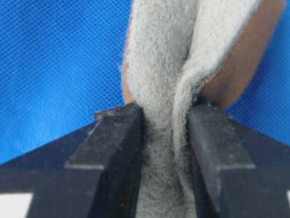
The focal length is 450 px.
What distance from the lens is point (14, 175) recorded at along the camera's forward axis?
0.263 feet

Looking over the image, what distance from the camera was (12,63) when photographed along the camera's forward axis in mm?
144

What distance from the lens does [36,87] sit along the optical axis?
14.6 centimetres

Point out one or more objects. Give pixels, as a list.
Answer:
- folded sponge (194, 38)

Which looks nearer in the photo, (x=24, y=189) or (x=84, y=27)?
(x=24, y=189)

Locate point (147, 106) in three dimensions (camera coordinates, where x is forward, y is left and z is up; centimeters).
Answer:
(13.7, -0.1, 0.1)

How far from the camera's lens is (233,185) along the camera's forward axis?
0.250 ft

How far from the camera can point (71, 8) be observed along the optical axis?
141 millimetres

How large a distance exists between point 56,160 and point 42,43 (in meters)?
0.065

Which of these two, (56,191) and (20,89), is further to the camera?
(20,89)

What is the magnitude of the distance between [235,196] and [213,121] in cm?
4.2

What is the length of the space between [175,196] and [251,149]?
2.56 inches

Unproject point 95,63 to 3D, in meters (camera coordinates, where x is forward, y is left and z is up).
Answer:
(0.144, 0.015, 0.014)

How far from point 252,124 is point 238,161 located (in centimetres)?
8.2

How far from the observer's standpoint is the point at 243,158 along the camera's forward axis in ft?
0.280

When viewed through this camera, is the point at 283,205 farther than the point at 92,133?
No

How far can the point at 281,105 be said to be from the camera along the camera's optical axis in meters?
0.145

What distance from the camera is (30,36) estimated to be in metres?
0.142
